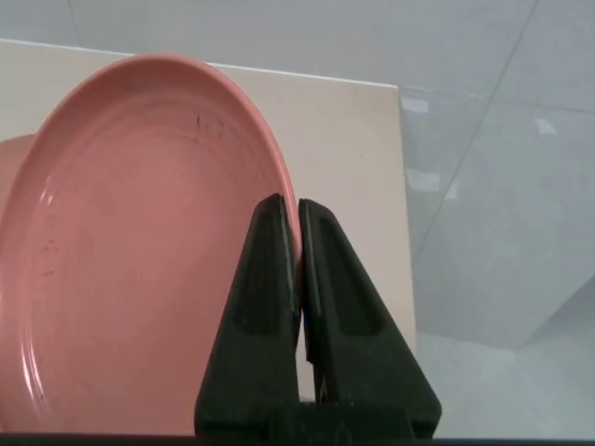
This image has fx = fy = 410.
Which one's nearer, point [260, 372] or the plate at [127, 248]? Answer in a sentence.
Of point [260, 372] and the plate at [127, 248], nearest the camera position is point [260, 372].
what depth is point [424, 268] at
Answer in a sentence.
The estimated depth of point [424, 268] from the camera is 106.6 cm.
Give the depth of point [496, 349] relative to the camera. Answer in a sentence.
From the lens, point [496, 349] is about 131.3 cm away.
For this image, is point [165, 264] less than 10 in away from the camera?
yes
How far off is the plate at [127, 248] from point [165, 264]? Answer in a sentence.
The real-world distance between point [165, 264] and the plate at [127, 248] is approximately 2.2 cm.
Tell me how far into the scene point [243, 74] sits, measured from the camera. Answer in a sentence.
Relative to the camera, point [243, 74] sits at a depth of 74.5 cm.
